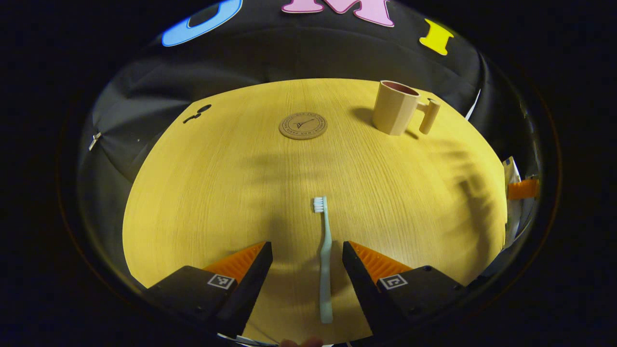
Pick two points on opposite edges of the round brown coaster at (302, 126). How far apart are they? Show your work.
Actual size: about 8.6 cm
Opposite edges: (280, 126), (325, 126)
Size in the image = 325 - 280 = 45 px
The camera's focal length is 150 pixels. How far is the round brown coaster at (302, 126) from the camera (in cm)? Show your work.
Distance from the camera = focal length * actual size / size in the image = 150 * 8.6 / 45 = 28.7 cm
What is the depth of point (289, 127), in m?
0.28
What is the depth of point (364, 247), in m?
0.12
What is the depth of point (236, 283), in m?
0.07
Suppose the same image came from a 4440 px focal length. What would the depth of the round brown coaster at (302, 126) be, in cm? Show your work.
Distance from the camera = focal length * actual size / size in the image = 4440 * 8.6 / 45 = 848.5 cm
